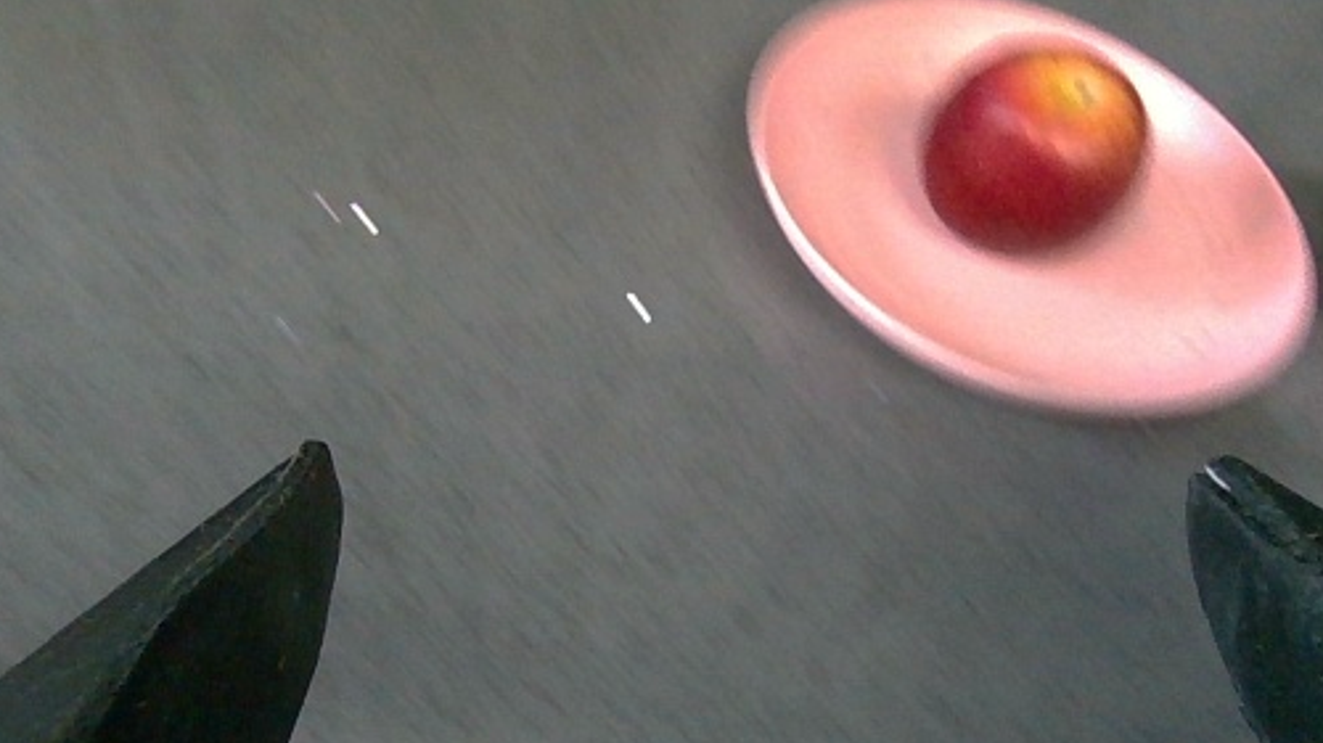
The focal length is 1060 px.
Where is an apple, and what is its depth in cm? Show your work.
Pixel: (1038, 144)
Edge pixels: (953, 230), (1115, 68)
Size in the image = sqrt((1115 - 953)^2 + (230 - 68)^2) = 229 px
Physical size ≈ 8.1 cm
Depth = focal length * physical size / size in the image = 1060 * 8.1 / 229 = 37.5 cm
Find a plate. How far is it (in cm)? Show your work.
Pixel: (1168, 315)
Edge pixels: (755, 69), (1302, 342)
Size in the image = sqrt((1302 - 755)^2 + (342 - 69)^2) = 611 px
Physical size ≈ 22.2 cm
Depth = focal length * physical size / size in the image = 1060 * 22.2 / 611 = 38.5 cm
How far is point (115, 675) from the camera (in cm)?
6.9
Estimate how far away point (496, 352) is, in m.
0.34
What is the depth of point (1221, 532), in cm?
9.5
